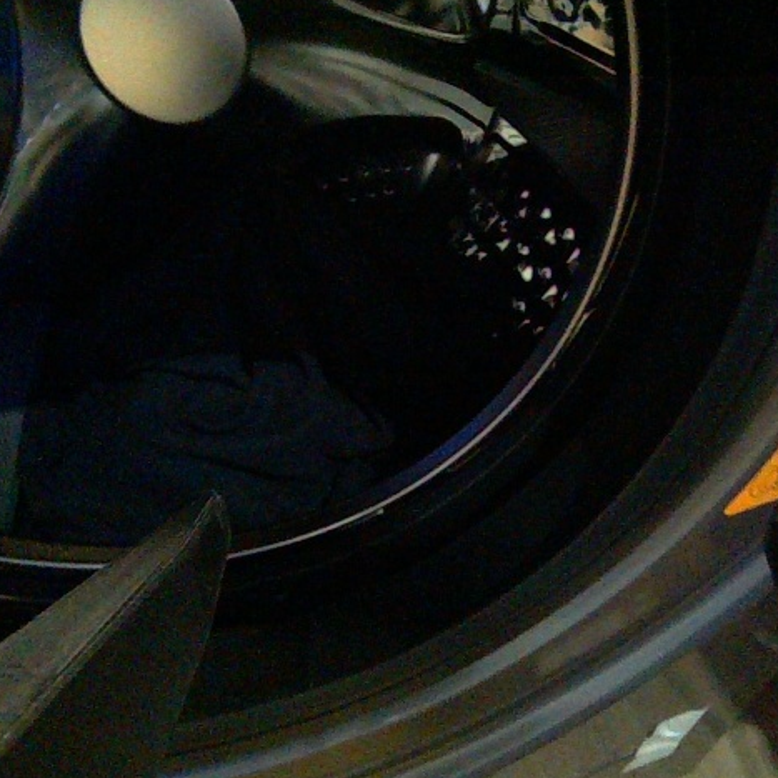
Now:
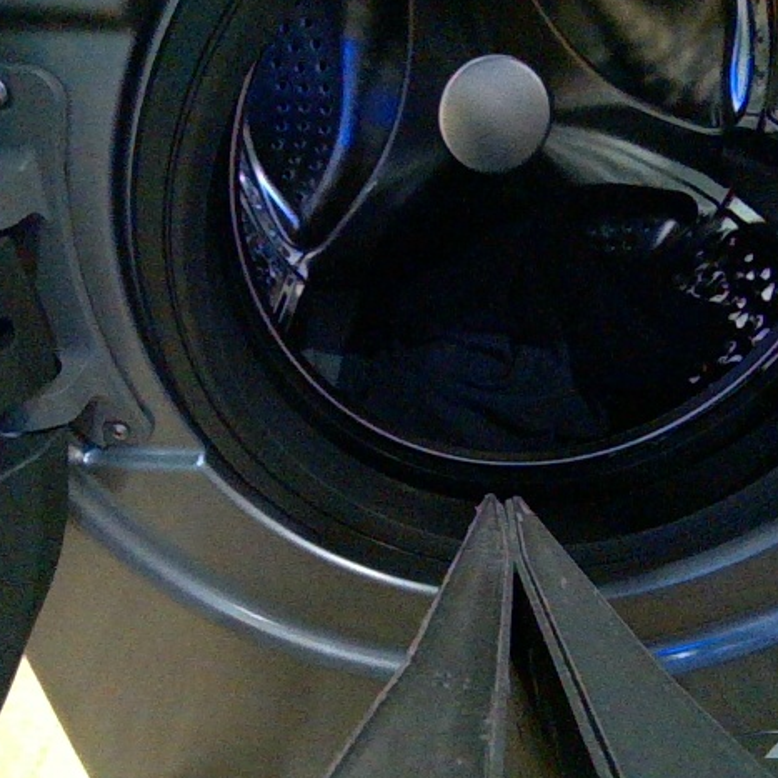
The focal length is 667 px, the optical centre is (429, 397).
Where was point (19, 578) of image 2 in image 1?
out of view
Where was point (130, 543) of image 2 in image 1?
out of view
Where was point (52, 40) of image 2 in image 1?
out of view
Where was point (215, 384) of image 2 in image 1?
out of view
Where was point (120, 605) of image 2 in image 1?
out of view
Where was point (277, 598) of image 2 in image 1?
out of view
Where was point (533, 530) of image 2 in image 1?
on the gripper
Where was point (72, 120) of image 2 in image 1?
out of view
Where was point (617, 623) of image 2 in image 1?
on the gripper
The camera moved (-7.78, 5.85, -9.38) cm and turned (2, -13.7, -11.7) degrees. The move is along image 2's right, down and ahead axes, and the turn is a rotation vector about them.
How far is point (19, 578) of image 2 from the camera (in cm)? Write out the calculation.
In image 1: out of view, so can't triangulate
Depth by eye ≈ 27.6 cm
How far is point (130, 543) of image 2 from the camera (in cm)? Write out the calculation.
In image 1: out of view, so can't triangulate
Depth by eye ≈ 34.1 cm
